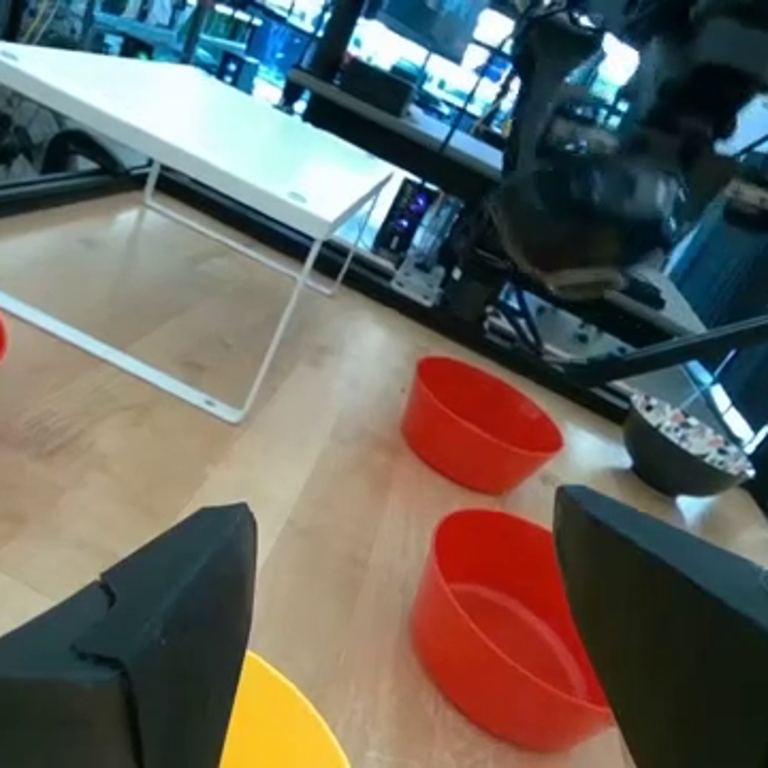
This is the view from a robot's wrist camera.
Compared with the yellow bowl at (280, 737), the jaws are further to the right in the image.
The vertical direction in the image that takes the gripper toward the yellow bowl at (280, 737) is down.
